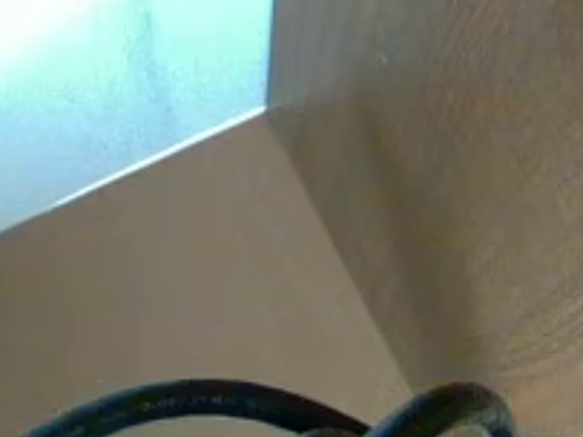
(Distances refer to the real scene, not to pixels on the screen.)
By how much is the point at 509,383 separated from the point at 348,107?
27.0 cm

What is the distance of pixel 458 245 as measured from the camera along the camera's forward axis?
71.3 cm

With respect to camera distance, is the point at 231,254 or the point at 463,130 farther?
the point at 231,254

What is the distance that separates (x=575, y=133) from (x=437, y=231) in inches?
10.13

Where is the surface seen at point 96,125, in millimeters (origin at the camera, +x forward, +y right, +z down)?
(960, -202, -95)

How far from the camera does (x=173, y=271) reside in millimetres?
1033

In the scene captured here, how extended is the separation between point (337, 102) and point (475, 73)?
0.937 ft

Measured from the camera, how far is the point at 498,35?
526mm

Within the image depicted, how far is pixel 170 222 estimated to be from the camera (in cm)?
105.5

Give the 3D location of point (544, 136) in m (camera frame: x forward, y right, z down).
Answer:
(0.521, 0.136, -0.043)

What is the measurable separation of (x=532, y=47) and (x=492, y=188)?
0.132 metres

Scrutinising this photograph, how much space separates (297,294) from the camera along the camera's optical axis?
102.2cm

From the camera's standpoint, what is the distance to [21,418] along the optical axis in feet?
3.210

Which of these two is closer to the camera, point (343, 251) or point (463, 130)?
point (463, 130)

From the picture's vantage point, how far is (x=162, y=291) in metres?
1.025

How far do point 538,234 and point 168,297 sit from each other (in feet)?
1.755

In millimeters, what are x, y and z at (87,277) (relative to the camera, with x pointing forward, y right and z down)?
(1031, -229, 67)

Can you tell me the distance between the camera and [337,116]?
868 millimetres

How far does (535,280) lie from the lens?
60.7 cm

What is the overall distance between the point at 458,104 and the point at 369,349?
445 mm
